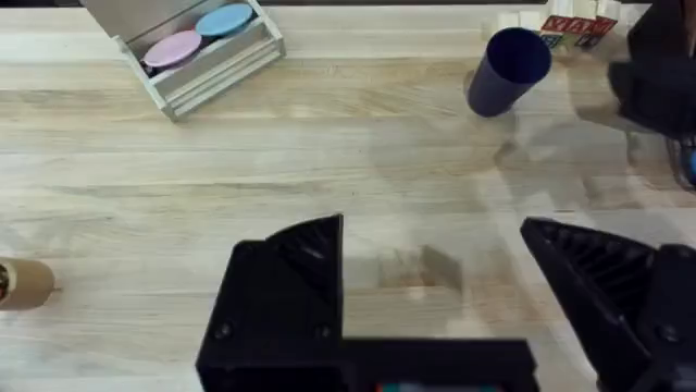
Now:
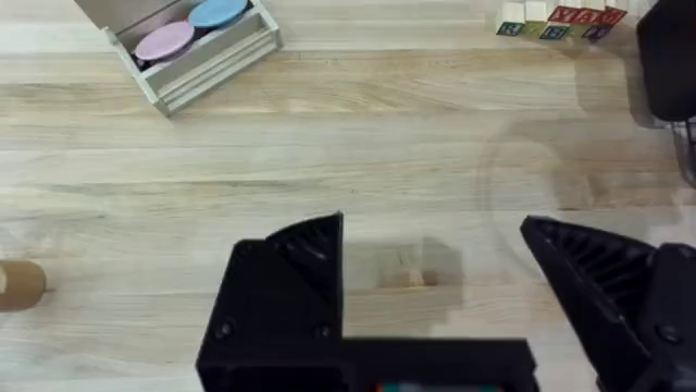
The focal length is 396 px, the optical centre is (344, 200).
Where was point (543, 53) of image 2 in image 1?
hidden
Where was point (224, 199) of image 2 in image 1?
[228, 201]
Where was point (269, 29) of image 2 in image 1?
[272, 38]
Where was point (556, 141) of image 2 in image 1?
[551, 145]
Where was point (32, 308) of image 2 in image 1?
[39, 307]
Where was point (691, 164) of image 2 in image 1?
[683, 168]
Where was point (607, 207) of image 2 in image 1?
[601, 209]
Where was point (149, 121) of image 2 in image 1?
[156, 126]
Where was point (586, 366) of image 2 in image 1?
[585, 366]
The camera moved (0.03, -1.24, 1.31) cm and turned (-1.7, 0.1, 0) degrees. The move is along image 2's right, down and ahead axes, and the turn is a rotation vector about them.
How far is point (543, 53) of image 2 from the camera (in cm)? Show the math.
In image 1: hidden, so can't triangulate
Estimated depth ≈ 55.4 cm
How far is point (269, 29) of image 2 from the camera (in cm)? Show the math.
In image 1: (272, 38)
Lens distortion: small
Corrected for the turn = (272, 38) rotated by (1.7, -0.1, 0) degrees = (270, 24)
Parallax in y = 24 - 29 = -5 px, too small to triangulate
Estimated depth ≈ 51.5 cm
